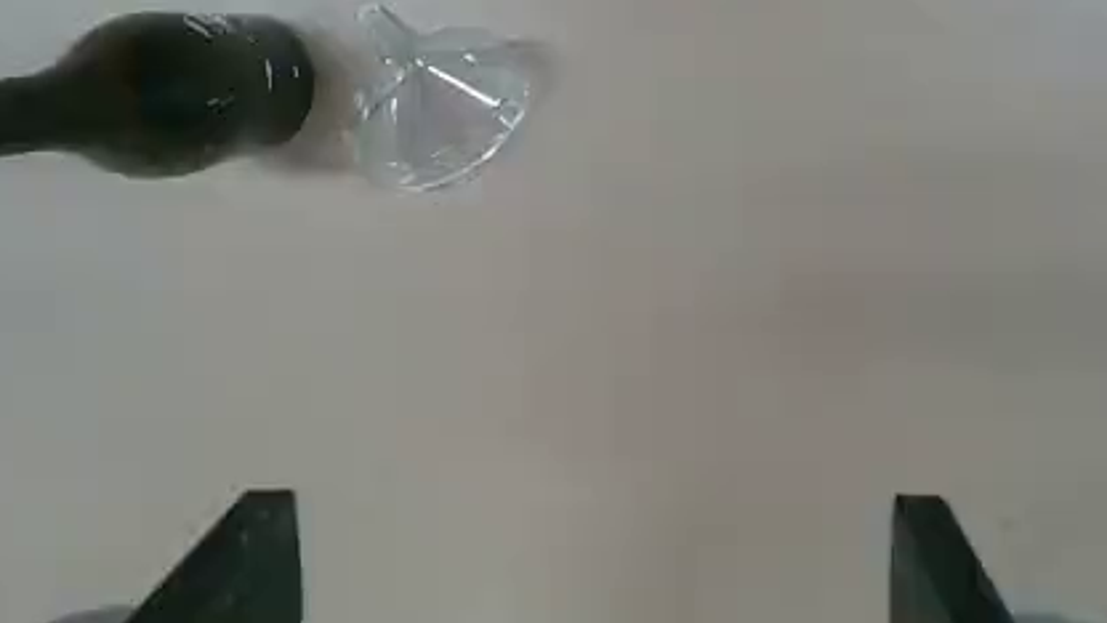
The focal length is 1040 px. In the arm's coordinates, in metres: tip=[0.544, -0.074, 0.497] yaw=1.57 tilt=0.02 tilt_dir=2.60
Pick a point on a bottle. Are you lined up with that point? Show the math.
Bottle: at (163, 94)
Spot straight below the gripper: (648, 170)
Offset right in the picture ≈ -0.228 m
Offset up in the picture ≈ 0.053 m
Picture right, in the arm's axes = (cos(yaw), sin(yaw)) = (cos(1.57), sin(1.57)) = (0.001, 1.000)
Picture up, in the arm's axes = (-sin(yaw), cos(yaw)) = (-1.000, 0.001)
Move = offset right * picture right + offset up * picture up = -0.228 * (0.001, 1.000) + 0.053 * (-1.000, 0.001) = (-0.053, -0.228) m
New position = tip + move = (0.544, -0.074) + (-0.053, -0.228) = (0.491, -0.302) m
Distance to move = sqrt((-0.053)^2 + (-0.228)^2) = 0.234 m
Lined up (within 0.02 m)? 0.234 >= 0.02, so no
